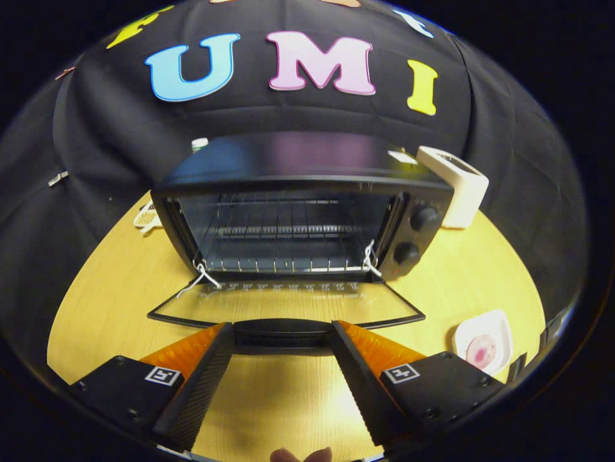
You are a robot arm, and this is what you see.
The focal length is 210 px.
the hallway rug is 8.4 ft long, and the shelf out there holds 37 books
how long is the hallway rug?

the hallway rug is 8.4 ft long.

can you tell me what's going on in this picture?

a gripper with orange fingers is facing an open toaster oven on a table, with a small white dish off to the right and big colorful letters on a dark cloth behind.

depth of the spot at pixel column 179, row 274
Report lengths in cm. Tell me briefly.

About 30.5 cm from the camera.

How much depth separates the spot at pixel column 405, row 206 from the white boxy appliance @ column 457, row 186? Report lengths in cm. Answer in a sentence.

My estimate is 16.3 cm.

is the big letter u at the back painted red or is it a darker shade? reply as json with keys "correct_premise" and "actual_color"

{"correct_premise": false, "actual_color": "light blue"}

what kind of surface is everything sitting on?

it's all on a light yellowish wooden table.

